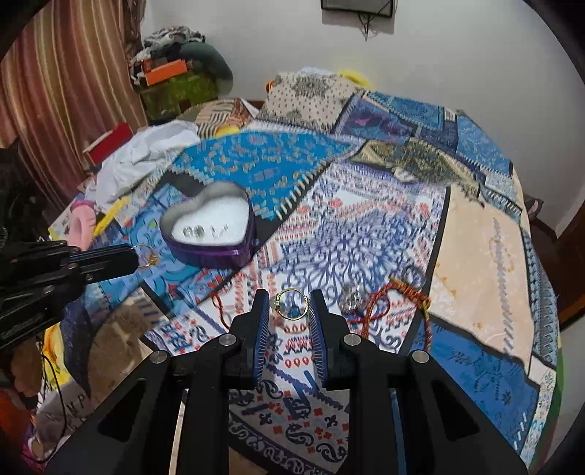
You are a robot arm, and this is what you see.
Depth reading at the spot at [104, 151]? approx. 79.3 cm
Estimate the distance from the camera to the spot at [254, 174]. approx. 30.0 cm
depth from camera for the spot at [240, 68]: approx. 126.2 cm
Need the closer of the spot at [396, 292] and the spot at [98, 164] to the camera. the spot at [396, 292]
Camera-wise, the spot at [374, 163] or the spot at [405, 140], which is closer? the spot at [374, 163]
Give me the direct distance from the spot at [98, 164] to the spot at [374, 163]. approx. 119.9 cm
